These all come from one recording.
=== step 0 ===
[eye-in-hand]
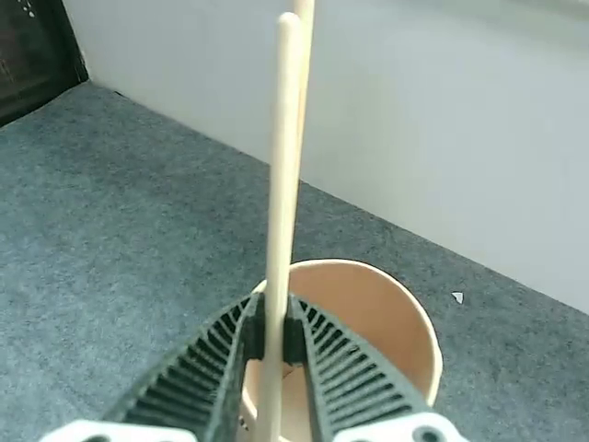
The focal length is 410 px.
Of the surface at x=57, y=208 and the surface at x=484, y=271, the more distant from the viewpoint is the surface at x=57, y=208.
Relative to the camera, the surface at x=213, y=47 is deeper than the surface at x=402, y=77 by 96 millimetres.
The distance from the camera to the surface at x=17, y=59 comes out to 553 millimetres.
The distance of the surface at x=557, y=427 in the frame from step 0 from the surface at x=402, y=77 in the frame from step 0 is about 288 millimetres.
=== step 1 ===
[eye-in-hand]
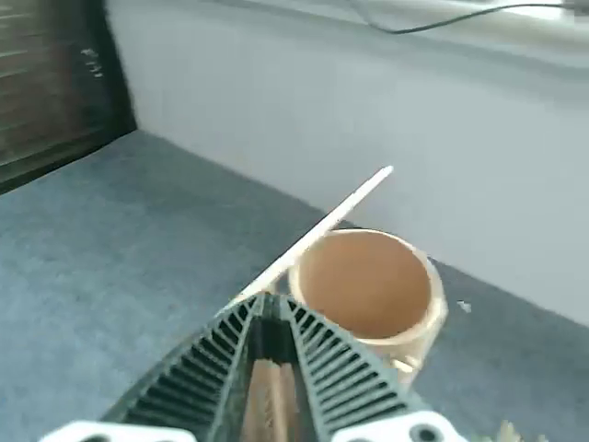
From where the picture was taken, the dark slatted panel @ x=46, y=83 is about 612 millimetres away.
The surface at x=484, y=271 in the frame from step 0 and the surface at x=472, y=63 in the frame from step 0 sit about 199 millimetres from each other.
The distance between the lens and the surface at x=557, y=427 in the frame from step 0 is 302 millimetres.
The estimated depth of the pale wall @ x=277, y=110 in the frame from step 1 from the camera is 512 millimetres.
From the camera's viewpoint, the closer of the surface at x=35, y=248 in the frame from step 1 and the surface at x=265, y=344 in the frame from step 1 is the surface at x=265, y=344 in the frame from step 1.
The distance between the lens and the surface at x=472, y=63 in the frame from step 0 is 297 millimetres.
